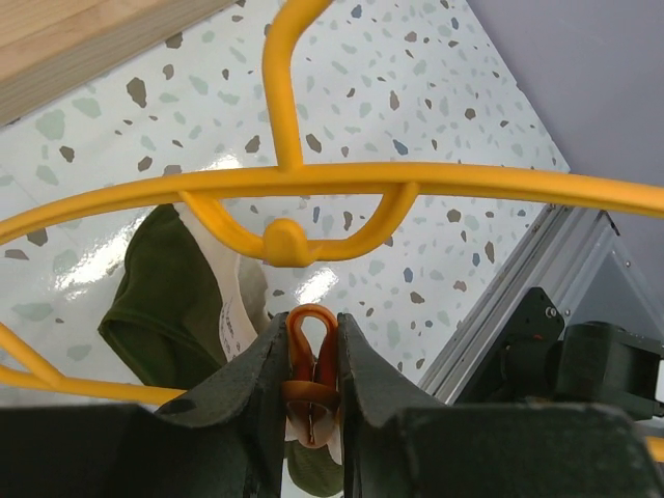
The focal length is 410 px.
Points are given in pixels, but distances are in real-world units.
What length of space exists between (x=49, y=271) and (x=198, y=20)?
0.800ft

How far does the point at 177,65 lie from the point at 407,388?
356mm

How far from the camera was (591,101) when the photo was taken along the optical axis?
50.8 cm

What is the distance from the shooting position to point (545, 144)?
1.841ft

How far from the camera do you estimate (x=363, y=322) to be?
15.60 inches

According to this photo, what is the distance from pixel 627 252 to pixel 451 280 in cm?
34.7

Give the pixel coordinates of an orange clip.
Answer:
(312, 330)

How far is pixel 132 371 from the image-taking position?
0.987ft

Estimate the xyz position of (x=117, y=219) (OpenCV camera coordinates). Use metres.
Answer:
(-0.170, -0.025, 0.309)

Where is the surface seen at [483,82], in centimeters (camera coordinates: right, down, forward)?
(18.7, -21.9, 51.8)

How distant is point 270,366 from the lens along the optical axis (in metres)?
0.099

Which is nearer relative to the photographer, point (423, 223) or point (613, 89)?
point (423, 223)

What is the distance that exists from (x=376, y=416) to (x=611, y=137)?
60.3cm

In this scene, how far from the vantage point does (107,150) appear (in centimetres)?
31.1

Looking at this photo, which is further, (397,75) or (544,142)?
(544,142)

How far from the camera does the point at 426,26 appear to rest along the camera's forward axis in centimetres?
48.4

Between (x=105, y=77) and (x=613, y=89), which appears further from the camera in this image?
(x=613, y=89)

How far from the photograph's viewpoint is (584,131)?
538 mm
